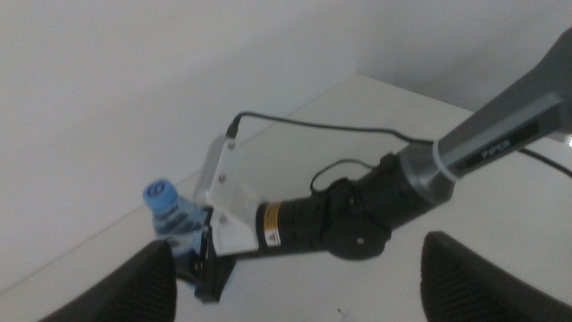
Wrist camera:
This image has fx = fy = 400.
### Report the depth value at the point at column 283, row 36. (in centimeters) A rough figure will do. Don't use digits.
seventy-four centimetres

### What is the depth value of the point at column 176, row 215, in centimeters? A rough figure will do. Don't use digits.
forty-two centimetres

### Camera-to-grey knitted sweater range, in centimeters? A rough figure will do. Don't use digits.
not visible

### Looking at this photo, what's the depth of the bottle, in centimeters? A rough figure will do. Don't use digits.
forty-two centimetres

